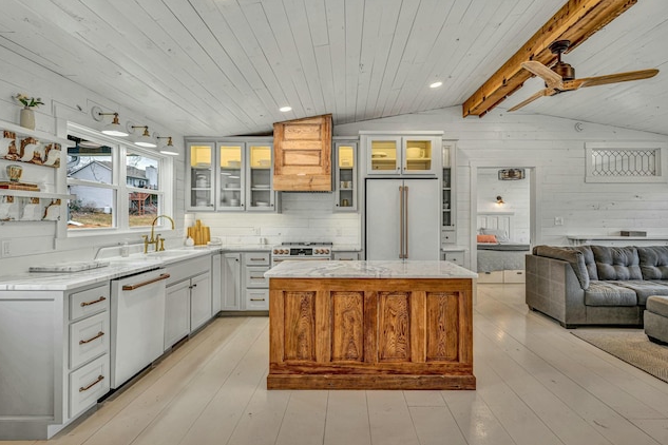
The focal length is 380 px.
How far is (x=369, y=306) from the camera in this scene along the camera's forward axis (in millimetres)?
2775

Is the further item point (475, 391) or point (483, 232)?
point (483, 232)

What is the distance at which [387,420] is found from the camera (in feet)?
7.63

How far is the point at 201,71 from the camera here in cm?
303

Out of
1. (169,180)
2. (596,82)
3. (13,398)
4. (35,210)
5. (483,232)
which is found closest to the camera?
(13,398)

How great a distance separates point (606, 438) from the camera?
212 centimetres

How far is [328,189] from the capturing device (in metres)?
4.97

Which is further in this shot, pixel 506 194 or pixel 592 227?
pixel 506 194

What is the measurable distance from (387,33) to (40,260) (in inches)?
122

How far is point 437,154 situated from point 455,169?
0.58 m

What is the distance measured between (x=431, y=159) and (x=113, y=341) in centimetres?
402

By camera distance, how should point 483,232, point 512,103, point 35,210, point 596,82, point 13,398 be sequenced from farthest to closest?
point 483,232, point 512,103, point 596,82, point 35,210, point 13,398

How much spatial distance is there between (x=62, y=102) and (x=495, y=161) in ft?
18.1

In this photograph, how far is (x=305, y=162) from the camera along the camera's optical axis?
196 inches

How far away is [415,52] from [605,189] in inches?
175

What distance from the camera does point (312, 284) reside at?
2.78 metres

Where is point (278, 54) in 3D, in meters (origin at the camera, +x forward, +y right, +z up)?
(3.02, -0.44, 1.34)

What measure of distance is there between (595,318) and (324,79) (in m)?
3.92

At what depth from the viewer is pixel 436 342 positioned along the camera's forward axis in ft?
9.11

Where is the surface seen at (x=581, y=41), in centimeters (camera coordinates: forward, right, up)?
(335, 218, 159)

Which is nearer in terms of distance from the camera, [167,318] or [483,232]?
[167,318]

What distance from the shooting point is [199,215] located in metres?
5.40

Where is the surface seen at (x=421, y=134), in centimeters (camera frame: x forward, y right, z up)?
(497, 114, 115)
